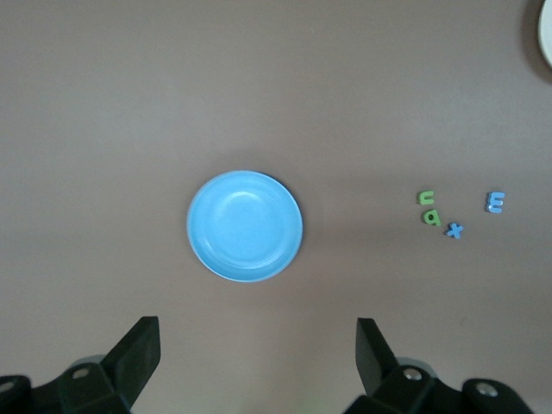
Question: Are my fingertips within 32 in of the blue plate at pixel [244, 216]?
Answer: Yes

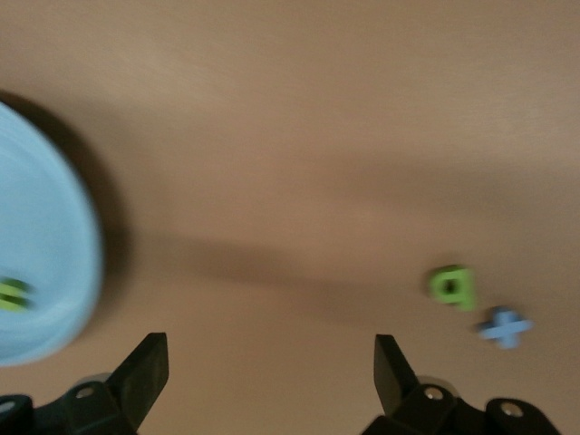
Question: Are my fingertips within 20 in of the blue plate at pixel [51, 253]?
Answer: Yes

